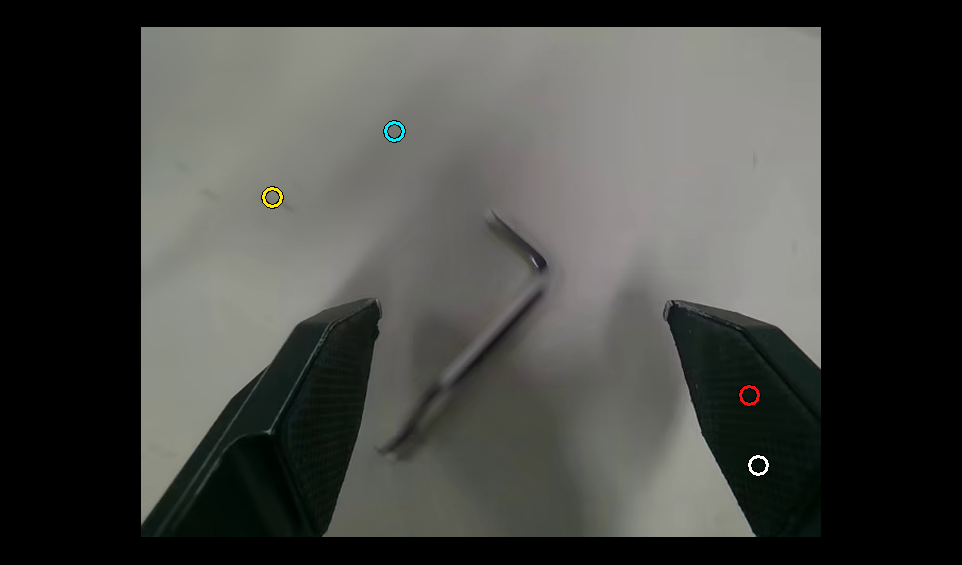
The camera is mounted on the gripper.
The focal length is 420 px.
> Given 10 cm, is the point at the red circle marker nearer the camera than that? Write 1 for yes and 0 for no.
1
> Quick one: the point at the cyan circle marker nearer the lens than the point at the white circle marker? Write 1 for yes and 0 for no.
0
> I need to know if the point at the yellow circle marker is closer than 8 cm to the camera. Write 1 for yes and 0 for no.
0
